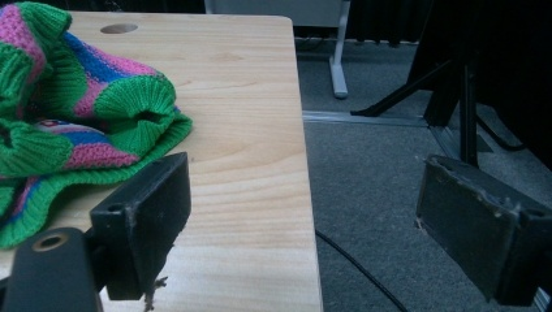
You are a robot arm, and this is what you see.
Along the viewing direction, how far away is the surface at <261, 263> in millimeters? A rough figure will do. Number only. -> 138
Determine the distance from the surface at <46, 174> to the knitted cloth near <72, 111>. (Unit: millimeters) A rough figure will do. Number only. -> 46
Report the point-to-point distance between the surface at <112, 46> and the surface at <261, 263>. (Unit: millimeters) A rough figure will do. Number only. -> 346
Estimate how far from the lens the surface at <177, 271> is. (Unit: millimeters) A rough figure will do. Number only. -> 134
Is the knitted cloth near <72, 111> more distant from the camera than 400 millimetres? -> Nope
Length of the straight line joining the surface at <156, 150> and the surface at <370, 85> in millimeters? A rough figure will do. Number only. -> 1548
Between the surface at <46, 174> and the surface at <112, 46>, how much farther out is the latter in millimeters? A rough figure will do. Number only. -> 203
